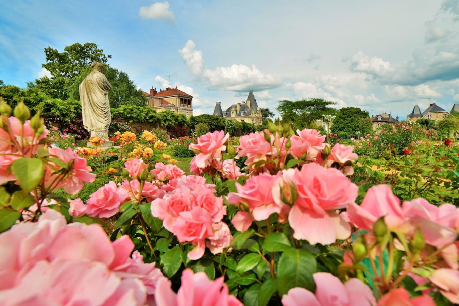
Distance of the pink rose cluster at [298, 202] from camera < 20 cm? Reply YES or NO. NO
